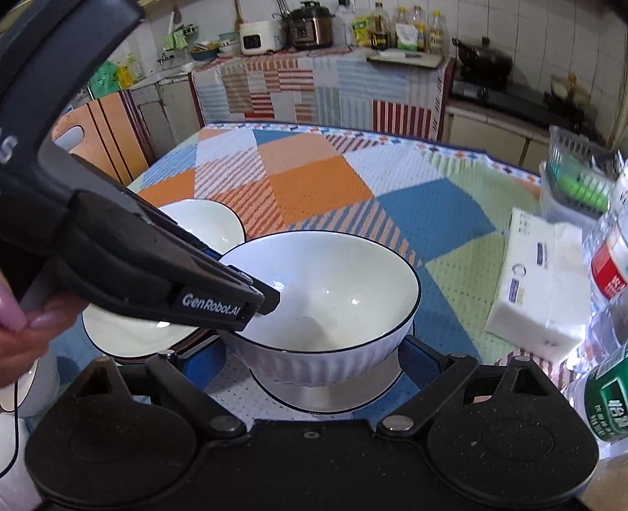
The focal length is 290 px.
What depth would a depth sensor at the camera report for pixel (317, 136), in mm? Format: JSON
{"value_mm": 473}
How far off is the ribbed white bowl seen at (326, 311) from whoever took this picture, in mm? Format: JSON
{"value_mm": 149}
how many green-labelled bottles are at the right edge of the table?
There is one green-labelled bottle there.
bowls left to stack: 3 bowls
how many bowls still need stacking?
3 bowls
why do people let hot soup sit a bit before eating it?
They let it cool so it doesn't burn their mouth.
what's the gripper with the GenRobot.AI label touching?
It's at the rim of a white bowl with a dark edge.
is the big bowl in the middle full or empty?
The big bowl in the middle is empty.
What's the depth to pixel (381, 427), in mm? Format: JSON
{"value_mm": 56}
